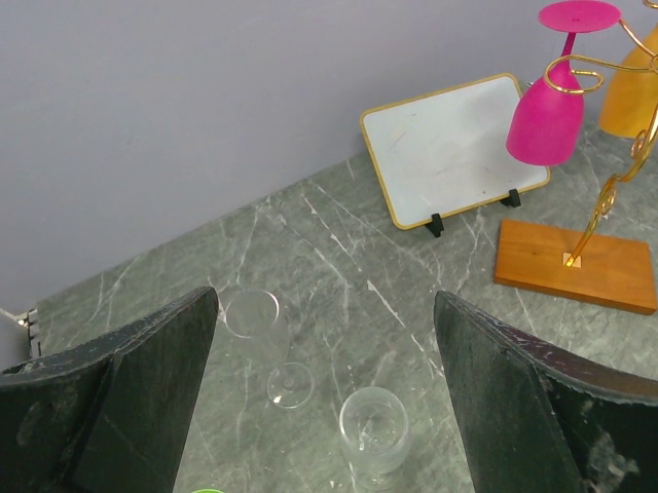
- So how far away from us is the point at (507, 351) in this picture (centimetres)? Answer in a sentence.
- I'd say 9.1 centimetres.
- I'd like the distance from the camera to the point at (28, 219). Use centimetres. Answer in a sentence.
- It's about 58.8 centimetres away.
- Nearer to camera: the point at (297, 457), or the point at (63, 412)? Answer in a sentence.
- I'd say the point at (63, 412).
- What's the depth to the point at (149, 308) (centimetres)? Answer in a sentence.
- Its depth is about 65.4 centimetres.
- Please tell me the depth of the point at (247, 241) as seen from the camera. Use centimetres. Tell me briefly.
- Depth: 71.9 centimetres.
